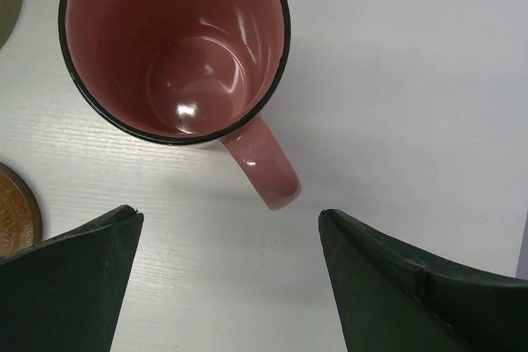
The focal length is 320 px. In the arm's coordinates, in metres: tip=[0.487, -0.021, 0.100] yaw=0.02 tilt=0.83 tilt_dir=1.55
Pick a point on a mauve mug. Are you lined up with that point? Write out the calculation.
Mauve mug: pixel (177, 61)
Going straight down, the gripper lands at: (225, 192)
Error right in the image ≈ -0.035 m
Error up in the image ≈ 0.095 m
Image right, in the arm's axes = (cos(yaw), sin(yaw)) = (cos(0.02), sin(0.02)) = (1.000, 0.020)
Image up, in the arm's axes = (-sin(yaw), cos(yaw)) = (-0.020, 1.000)
Move = error right × image right + error up × image up = -0.035 × (1.000, 0.020) + 0.095 × (-0.020, 1.000) = (-0.037, 0.094) m
Target = tip + move = (0.487, -0.021) + (-0.037, 0.094) = (0.450, 0.073) m
Distance to move = √((-0.037)² + 0.094²) = 0.101 m
Lined up (within 0.02 m)? 0.101 ≥ 0.02, so no
